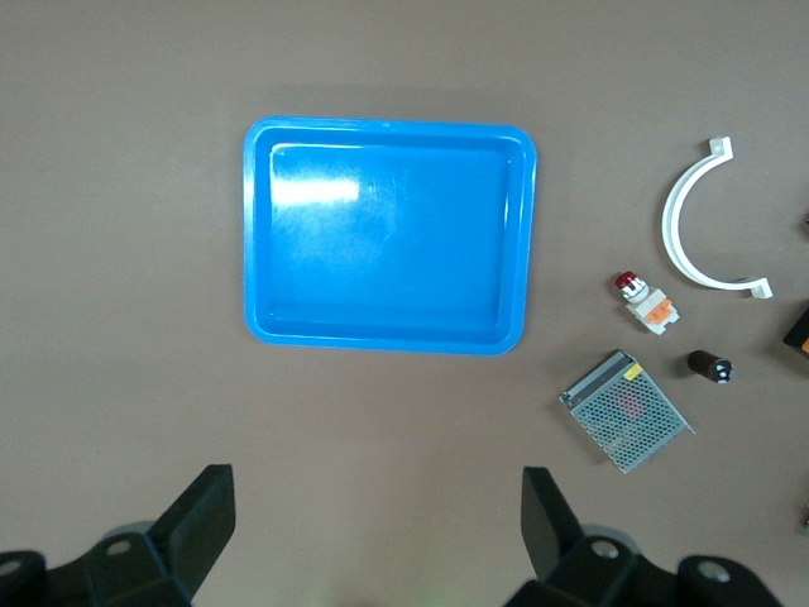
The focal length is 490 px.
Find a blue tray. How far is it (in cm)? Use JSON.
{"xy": [388, 228], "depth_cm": 59.5}
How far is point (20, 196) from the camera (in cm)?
59.5
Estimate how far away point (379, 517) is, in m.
0.66
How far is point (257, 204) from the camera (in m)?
0.57
